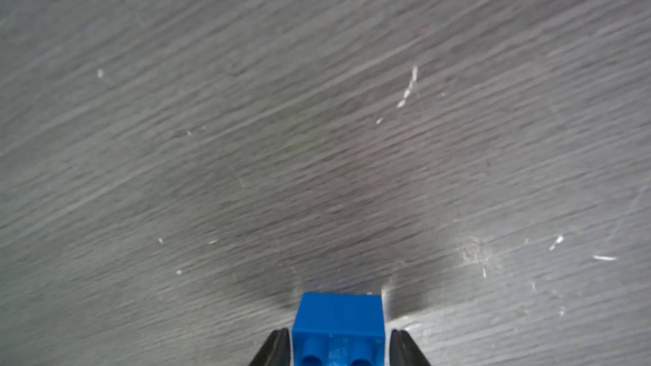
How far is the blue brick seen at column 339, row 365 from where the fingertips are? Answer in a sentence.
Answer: The distance from the fingertips to the blue brick seen at column 339, row 365 is 0.9 cm.
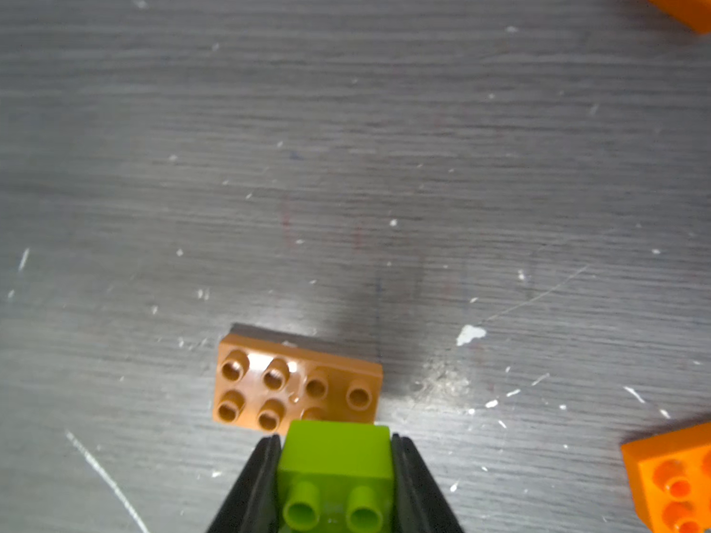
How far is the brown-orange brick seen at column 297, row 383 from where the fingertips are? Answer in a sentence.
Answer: The distance from the fingertips to the brown-orange brick seen at column 297, row 383 is 3.1 cm.
